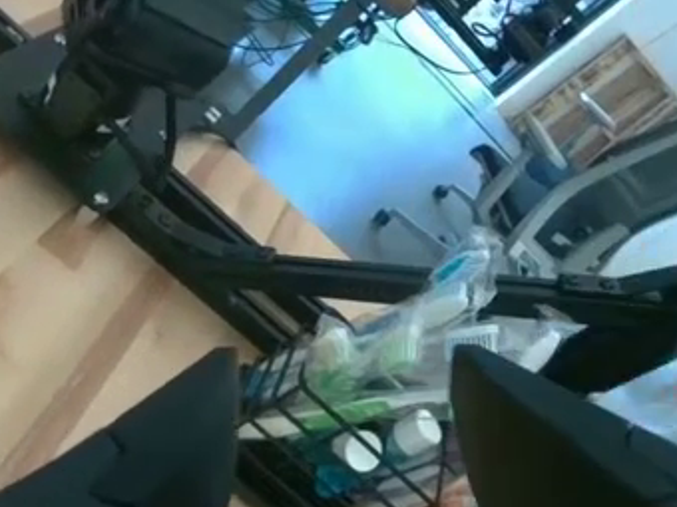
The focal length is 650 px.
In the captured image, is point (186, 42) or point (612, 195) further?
point (612, 195)

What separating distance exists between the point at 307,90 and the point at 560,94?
1.85m

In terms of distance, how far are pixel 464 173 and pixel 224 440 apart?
3.58 meters

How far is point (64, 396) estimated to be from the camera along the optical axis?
1.150 feet

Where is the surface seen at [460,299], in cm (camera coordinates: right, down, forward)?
(5.9, 2.2, 32.1)

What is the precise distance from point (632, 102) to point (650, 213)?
193.6 cm

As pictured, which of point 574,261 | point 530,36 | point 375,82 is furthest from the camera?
point 375,82

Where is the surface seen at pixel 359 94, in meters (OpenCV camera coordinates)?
(0.097, -0.793, 3.232)

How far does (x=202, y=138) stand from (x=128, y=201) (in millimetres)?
166

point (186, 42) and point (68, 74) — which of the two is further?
point (68, 74)

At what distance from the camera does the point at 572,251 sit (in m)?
2.21

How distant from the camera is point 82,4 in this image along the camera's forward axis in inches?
15.04

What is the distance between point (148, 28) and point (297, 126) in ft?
7.54

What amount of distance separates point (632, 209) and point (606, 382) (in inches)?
79.42

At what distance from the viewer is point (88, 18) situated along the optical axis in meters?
0.37

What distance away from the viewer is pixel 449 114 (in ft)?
12.99

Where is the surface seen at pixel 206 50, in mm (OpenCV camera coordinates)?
(-77, -117, 369)

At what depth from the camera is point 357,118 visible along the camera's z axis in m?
3.04

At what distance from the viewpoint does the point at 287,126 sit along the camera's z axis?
2.54 m

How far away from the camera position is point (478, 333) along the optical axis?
32.7cm

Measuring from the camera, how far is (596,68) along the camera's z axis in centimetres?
391.1

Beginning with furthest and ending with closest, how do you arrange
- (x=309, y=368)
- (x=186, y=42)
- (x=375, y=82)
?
(x=375, y=82) > (x=186, y=42) > (x=309, y=368)

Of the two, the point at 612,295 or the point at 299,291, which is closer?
the point at 612,295
